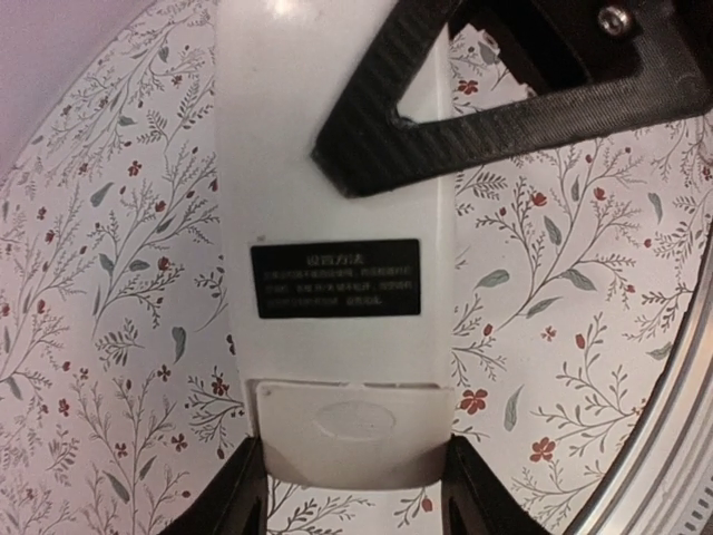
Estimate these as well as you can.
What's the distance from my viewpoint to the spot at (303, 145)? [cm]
7.5 cm
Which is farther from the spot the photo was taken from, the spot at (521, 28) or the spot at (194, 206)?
The spot at (194, 206)
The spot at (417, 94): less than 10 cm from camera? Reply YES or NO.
YES
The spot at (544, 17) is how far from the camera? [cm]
6.8 cm
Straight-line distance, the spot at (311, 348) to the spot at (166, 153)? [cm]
30.8 cm
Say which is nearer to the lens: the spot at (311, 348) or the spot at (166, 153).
The spot at (311, 348)
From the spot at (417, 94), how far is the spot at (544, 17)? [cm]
4.0 cm
